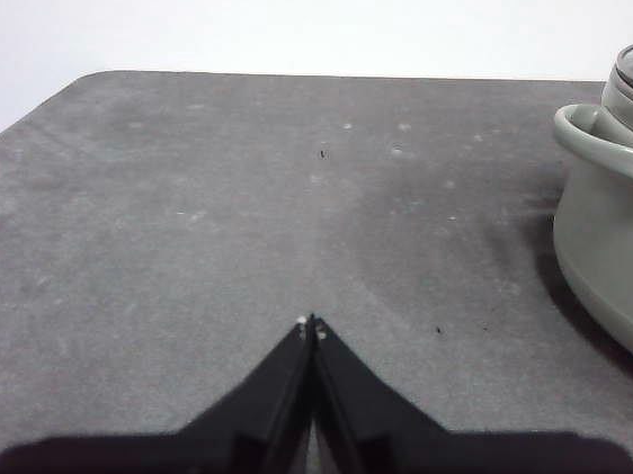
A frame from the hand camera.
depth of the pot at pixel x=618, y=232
I'd estimate 258 mm.

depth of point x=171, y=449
I'd estimate 55 mm.

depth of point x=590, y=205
I'd estimate 282 mm.

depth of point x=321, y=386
I'd estimate 102 mm.

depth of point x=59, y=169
I'd estimate 476 mm.

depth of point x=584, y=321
I'd estimate 311 mm.

